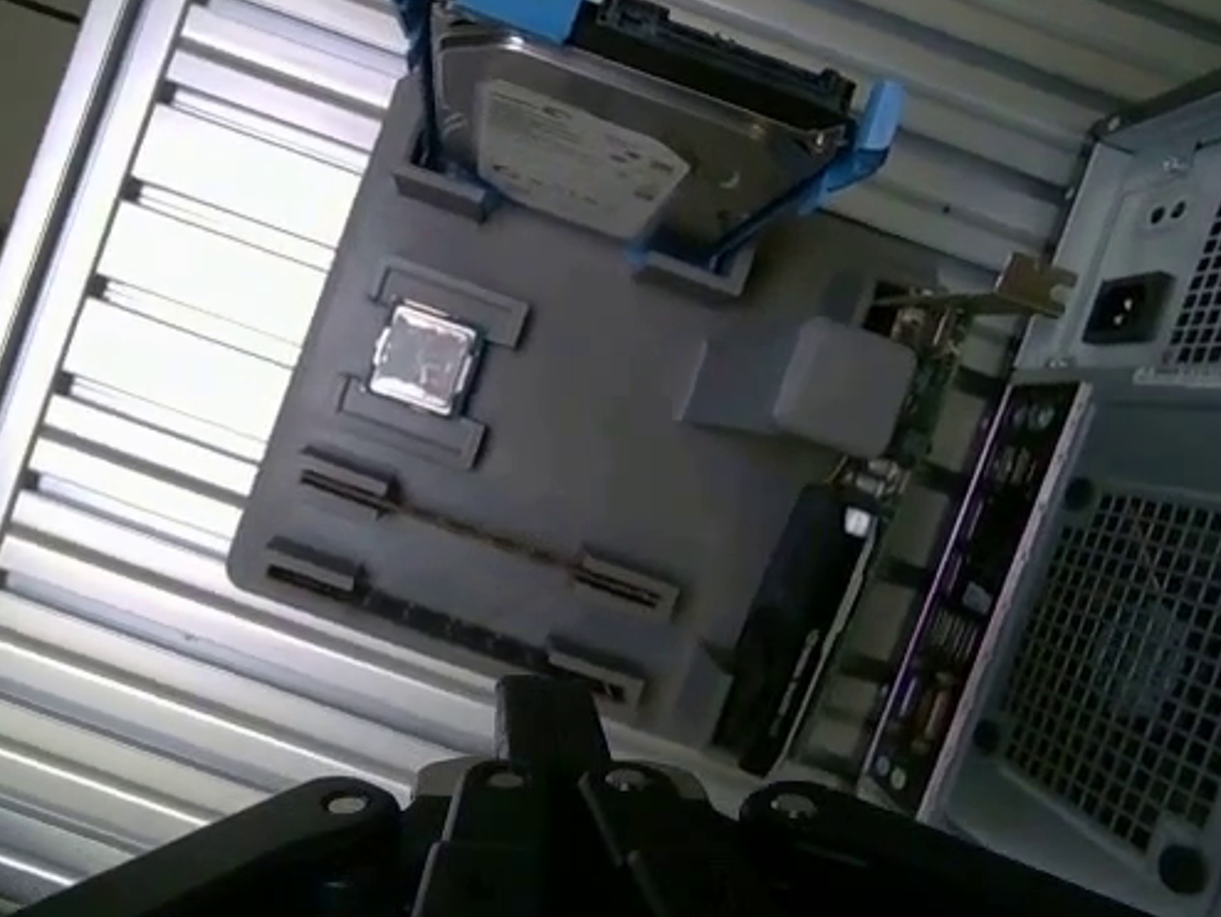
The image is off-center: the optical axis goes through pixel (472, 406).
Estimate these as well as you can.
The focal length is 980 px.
- Give the position of the white label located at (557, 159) in the camera frame (x right, y up, z backward), in centimetres.
= (2.5, 7.3, -28.9)
- Write the position of the processor chip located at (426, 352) relative to the camera as x, y, z, in centimetres, using the axes x right, y up, z backward.
= (-1.7, 1.9, -35.4)
